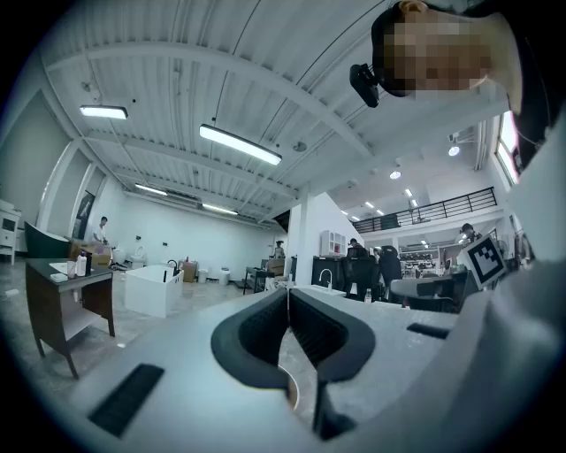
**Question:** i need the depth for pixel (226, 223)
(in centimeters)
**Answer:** 497.0cm

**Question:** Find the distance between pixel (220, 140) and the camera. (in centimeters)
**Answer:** 144.7cm

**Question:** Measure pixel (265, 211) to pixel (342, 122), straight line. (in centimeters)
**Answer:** 356.6cm

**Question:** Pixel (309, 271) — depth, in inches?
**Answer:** 95.0in

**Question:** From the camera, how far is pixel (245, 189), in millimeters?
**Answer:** 3463mm

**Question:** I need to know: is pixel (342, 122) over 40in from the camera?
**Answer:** yes

